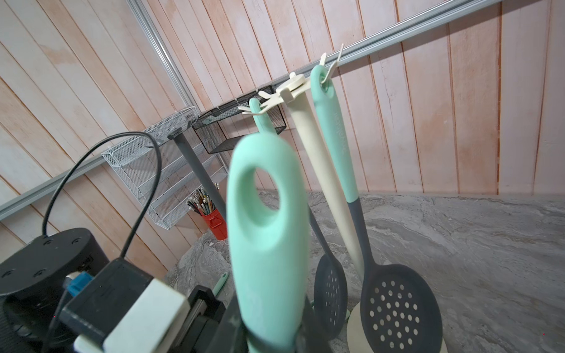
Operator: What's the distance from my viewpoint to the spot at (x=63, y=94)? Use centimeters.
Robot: about 59.1 cm
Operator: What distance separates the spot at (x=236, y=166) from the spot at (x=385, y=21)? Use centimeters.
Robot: about 54.0 cm
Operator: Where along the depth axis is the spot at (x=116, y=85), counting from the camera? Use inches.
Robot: about 27.3 in
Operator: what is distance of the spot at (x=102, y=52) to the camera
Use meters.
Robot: about 0.664 m
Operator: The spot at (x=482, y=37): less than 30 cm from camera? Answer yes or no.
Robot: no
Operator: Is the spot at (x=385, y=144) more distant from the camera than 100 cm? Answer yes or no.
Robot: no
